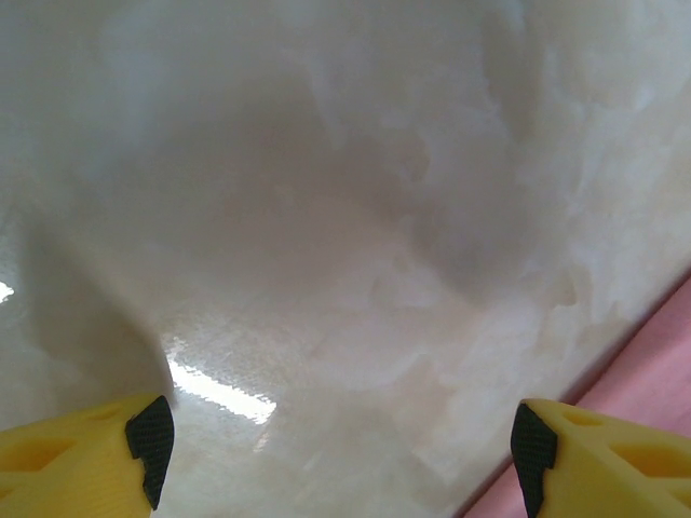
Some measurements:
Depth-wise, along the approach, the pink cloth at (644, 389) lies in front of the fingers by 51 millimetres.
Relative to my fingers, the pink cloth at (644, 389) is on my right.
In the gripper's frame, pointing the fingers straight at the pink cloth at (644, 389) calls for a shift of 112 millimetres to the right and 39 millimetres down.
